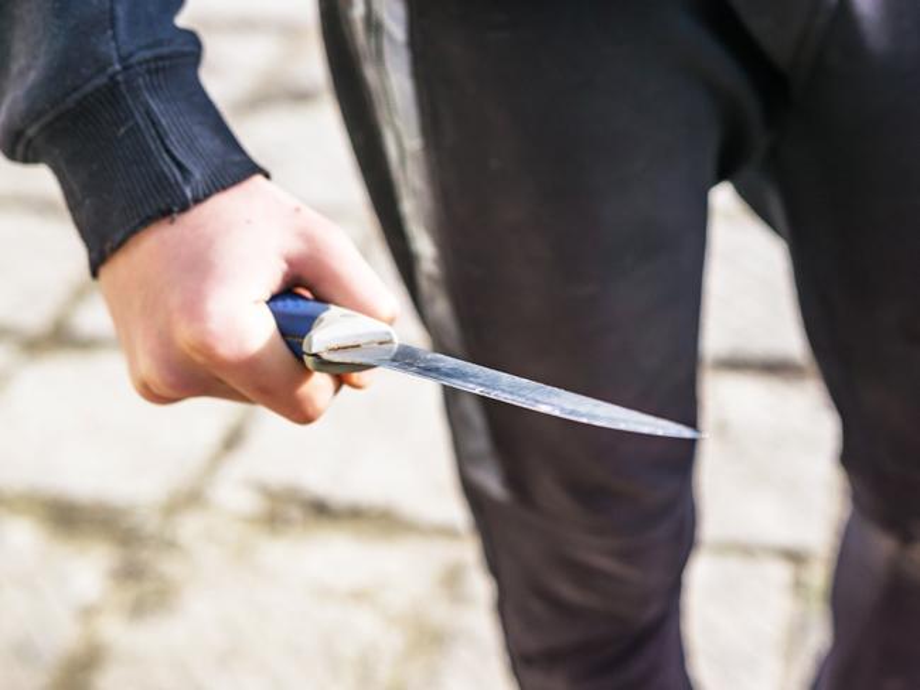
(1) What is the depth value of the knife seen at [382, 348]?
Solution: 70.6 centimetres.
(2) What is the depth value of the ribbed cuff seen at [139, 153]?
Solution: 75.6 centimetres.
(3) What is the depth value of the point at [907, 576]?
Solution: 93.8 centimetres.
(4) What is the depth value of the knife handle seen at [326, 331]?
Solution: 70.0 centimetres.
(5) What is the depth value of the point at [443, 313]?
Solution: 91.3 centimetres.
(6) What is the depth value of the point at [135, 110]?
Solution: 75.7 centimetres.
